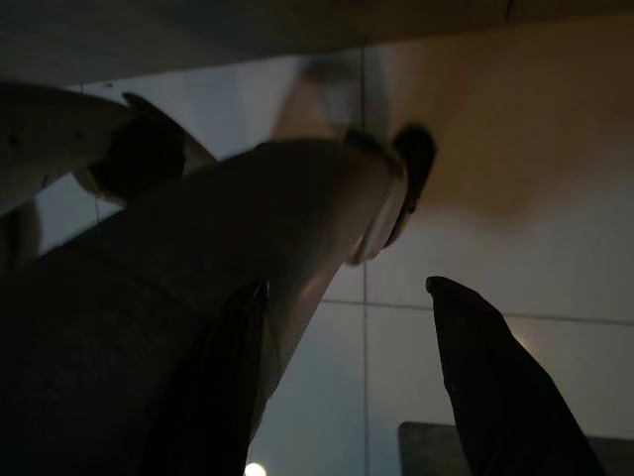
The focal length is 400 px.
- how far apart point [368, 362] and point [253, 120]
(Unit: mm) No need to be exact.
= 465
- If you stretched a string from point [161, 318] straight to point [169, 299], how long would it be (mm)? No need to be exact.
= 6
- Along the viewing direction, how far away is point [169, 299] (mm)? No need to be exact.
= 110
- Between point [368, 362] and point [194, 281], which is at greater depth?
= point [368, 362]
